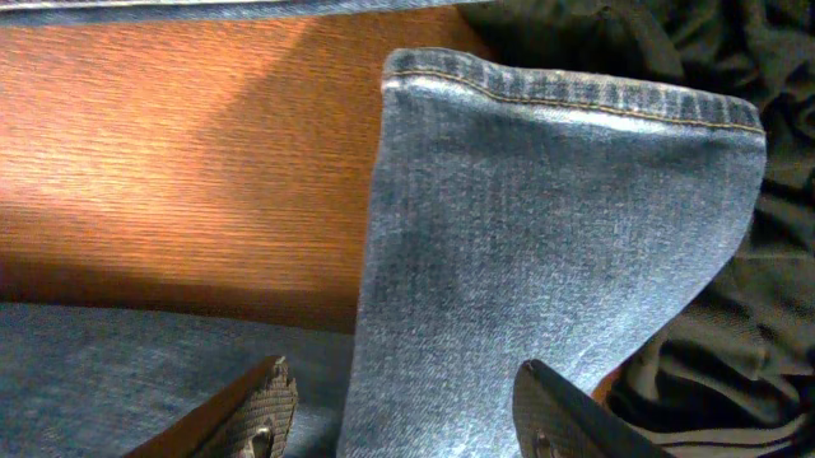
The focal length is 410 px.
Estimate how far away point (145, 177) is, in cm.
15.6
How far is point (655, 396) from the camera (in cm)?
20.9
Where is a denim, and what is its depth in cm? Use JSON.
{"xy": [564, 190], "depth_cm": 13.6}
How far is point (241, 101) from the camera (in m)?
0.149
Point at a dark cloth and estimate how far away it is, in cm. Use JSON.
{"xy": [717, 375], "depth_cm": 20.1}
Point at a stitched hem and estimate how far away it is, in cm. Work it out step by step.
Pixel: (660, 102)
Endpoints: (573, 107), (578, 72)
Span in pixels = √((578 - 573)² + (107 - 72)²) = 35 px
True span ≈ 1.2 cm
Depth = focal length · true span / span in pixels = 410 · 1.2 / 35 = 14.1 cm
